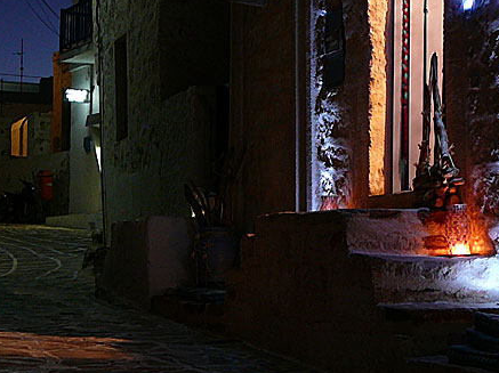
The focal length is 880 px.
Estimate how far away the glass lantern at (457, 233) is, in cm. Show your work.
Edges: (456, 204), (458, 256)
Real size ≈ 31.5 cm
Apparent size = √((458 - 456)² + (256 - 204)²) = 52 px
Distance = focal length × real size / apparent size = 880 × 31.5 / 52 = 533.1 cm
